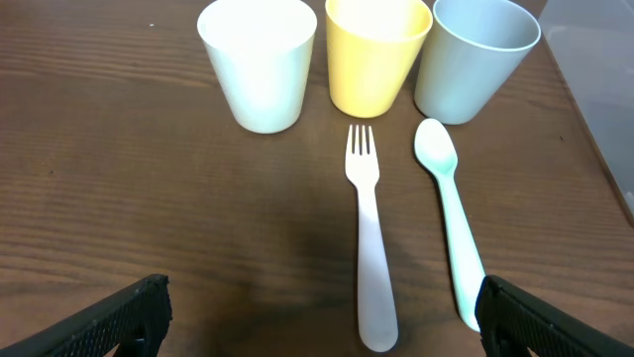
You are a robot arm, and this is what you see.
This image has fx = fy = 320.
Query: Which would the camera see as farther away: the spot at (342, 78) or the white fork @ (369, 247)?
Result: The spot at (342, 78)
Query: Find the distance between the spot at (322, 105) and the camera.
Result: Around 289 mm
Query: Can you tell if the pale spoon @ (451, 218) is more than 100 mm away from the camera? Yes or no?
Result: Yes
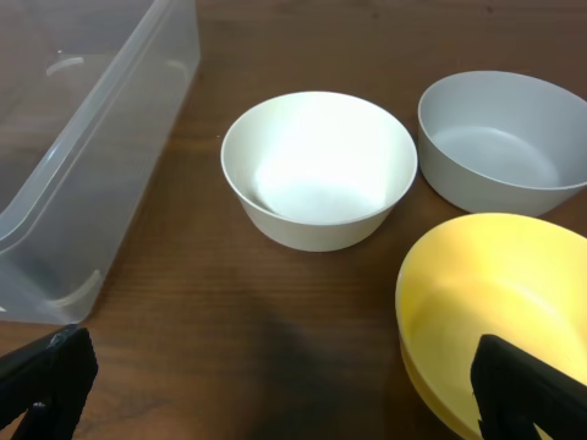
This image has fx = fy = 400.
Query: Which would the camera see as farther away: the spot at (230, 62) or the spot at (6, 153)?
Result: The spot at (230, 62)
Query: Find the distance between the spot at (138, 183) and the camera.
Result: Around 278 mm
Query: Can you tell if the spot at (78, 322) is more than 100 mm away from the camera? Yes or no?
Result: Yes
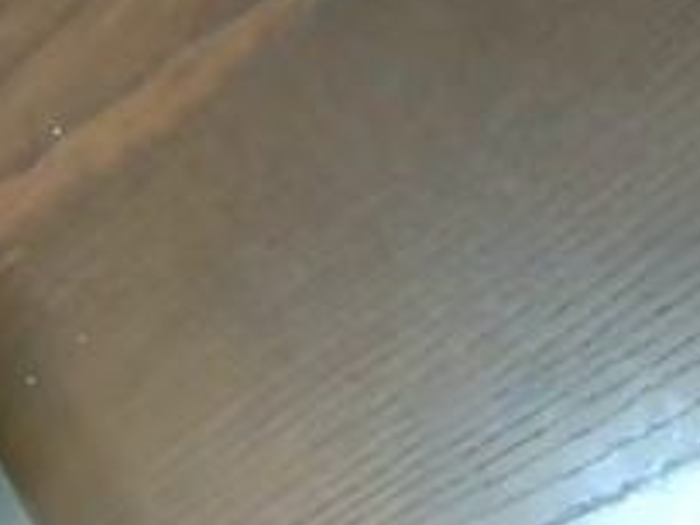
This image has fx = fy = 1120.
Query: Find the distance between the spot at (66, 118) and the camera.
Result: Around 351 mm
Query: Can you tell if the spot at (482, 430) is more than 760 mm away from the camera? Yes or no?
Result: No
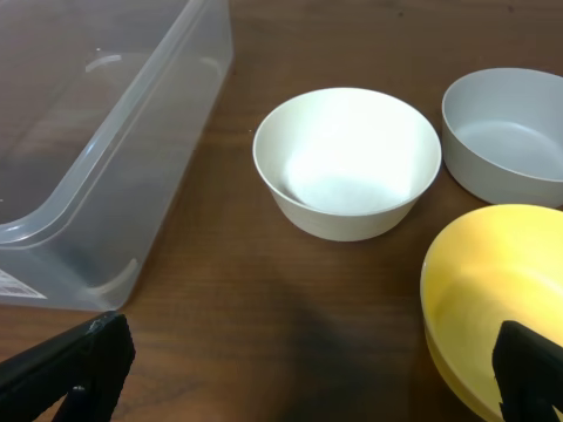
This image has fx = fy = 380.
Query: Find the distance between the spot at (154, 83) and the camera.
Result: Around 219 mm
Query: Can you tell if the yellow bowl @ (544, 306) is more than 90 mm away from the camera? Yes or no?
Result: Yes
